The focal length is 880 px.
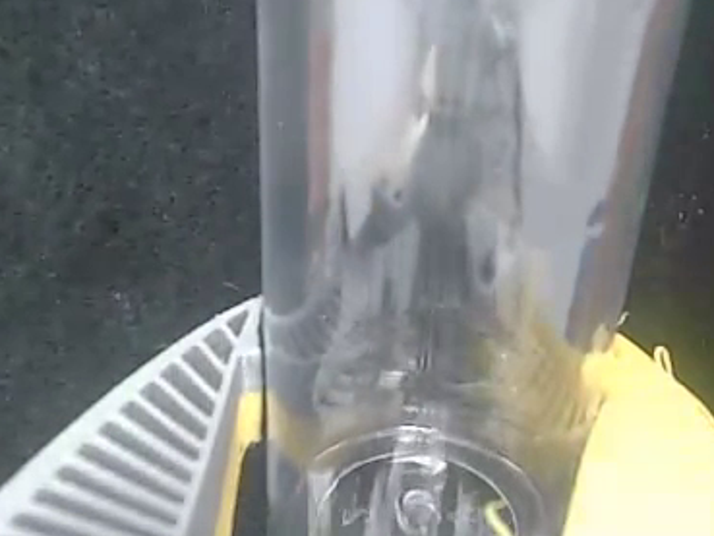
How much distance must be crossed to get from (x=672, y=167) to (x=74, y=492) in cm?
12.1

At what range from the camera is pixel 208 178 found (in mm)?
161

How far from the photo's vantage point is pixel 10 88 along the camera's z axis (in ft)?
0.51

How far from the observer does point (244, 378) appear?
0.12m

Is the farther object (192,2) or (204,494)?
(192,2)

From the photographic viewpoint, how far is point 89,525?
0.09m

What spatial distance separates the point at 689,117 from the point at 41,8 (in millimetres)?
120

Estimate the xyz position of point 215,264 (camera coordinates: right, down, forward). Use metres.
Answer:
(-0.026, -0.001, 0.165)

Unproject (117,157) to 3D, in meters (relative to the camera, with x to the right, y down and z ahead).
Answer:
(-0.043, -0.020, 0.160)

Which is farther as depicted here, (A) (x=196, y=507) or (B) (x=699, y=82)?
(B) (x=699, y=82)

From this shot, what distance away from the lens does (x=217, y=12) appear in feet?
0.51

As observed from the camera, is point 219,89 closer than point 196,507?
No

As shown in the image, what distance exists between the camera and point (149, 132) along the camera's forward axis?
15.9cm

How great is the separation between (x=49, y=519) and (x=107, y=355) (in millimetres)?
79

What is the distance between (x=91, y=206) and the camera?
0.16 metres

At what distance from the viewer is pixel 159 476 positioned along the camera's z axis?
0.10 m
